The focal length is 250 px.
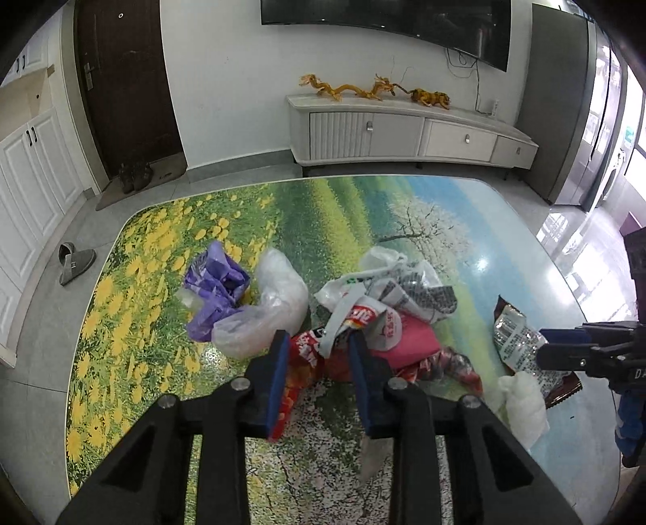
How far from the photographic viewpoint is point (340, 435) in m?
0.131

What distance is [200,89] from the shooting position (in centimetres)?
86.5

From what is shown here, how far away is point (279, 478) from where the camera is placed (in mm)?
111

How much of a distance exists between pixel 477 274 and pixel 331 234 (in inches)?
6.07

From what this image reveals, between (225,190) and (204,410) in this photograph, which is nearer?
(204,410)

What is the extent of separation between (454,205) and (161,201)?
1.402 m

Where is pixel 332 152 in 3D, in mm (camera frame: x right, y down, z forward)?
(56, -545, 1034)

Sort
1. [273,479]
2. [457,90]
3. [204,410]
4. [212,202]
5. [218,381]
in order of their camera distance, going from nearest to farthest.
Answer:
1. [204,410]
2. [273,479]
3. [218,381]
4. [212,202]
5. [457,90]

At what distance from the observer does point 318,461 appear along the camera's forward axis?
4.70 inches

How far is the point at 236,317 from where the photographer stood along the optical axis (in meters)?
0.127

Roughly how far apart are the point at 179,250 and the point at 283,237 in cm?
11.3

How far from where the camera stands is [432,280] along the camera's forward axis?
0.149 m

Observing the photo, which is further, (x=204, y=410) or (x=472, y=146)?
(x=472, y=146)

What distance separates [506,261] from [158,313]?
1.178ft

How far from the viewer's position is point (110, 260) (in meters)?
0.227

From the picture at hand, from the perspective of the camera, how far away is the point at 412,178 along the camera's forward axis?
0.320 m

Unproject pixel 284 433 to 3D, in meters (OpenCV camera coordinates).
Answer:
(-0.022, 0.101, 0.131)

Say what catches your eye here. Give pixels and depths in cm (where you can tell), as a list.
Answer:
- purple bag [214,283]: 16.1 cm
- slipper [75,261]
- white printed bag [408,283]: 14.4 cm
- picture-printed table [170,283]: 20.7 cm
- white tissue [523,404]
- clear bag [275,307]
